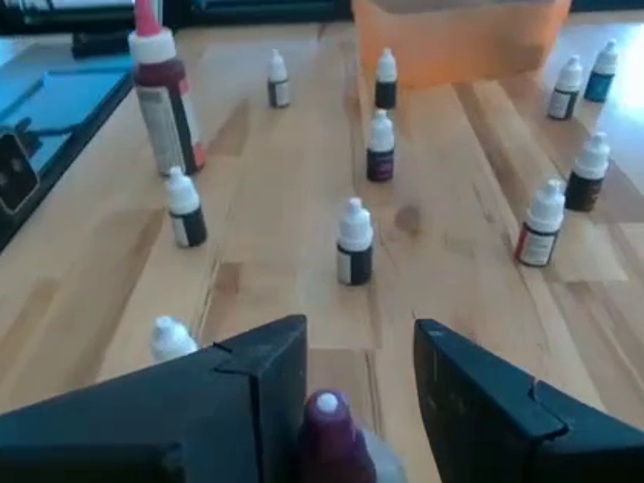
Measured from the camera, the farther of the spot at x=269, y=289 and the spot at x=85, y=149 is the spot at x=85, y=149.
The purple-capped food coloring bottle @ x=328, y=436 appears at a camera distance of 0.081 meters.
Checking the spot at x=180, y=221 against the spot at x=503, y=410, the one with less depth is the spot at x=503, y=410.
The camera is separated from the spot at x=129, y=135 by 0.413 meters.
Comparing the spot at x=535, y=354 with the spot at x=200, y=22, the nearer to the camera is the spot at x=535, y=354.
